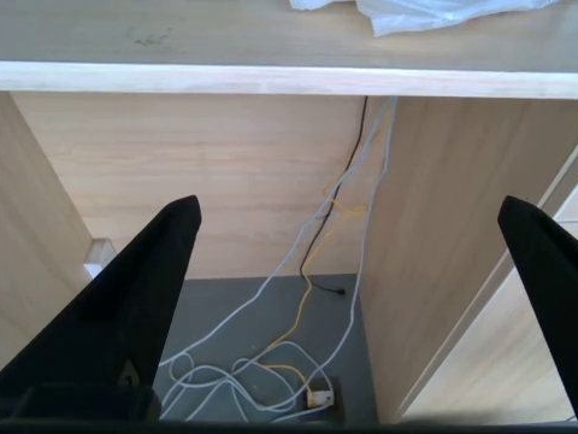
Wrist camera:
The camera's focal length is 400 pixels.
Depth-wise, of the spot at (214, 258) and the spot at (336, 165), the nearer is the spot at (336, 165).
The distance from the spot at (214, 258) to the spot at (237, 291) is 134 mm.
The camera depth at the spot at (237, 291) is 1311 mm.
From the lens, the spot at (311, 258) is about 1274 mm away.
From the lens, the spot at (273, 344) is about 1197 mm away.
The picture puts the spot at (305, 233) at a depth of 1185 mm.
From the lens, the spot at (105, 223) is about 1149 mm away.
The direct distance between the spot at (105, 223) and the spot at (311, 258) works out to 601 mm.
